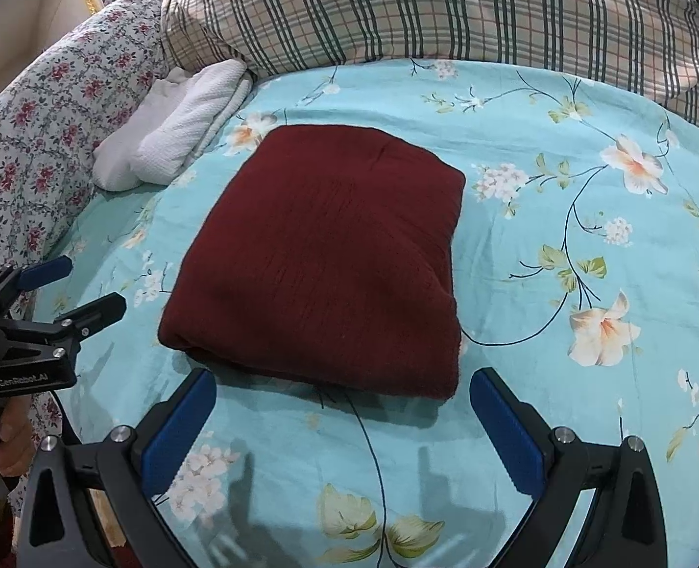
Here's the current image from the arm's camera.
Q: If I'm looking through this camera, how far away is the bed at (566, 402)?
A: Approximately 14.3 cm.
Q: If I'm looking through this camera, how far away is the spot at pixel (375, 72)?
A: Approximately 40.8 cm.
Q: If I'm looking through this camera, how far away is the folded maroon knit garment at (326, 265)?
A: Approximately 18.9 cm.
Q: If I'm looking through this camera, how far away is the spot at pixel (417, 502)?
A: Approximately 14.2 cm.
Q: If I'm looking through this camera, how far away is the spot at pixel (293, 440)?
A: Approximately 17.9 cm.
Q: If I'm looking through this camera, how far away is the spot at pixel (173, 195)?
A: Approximately 39.3 cm.
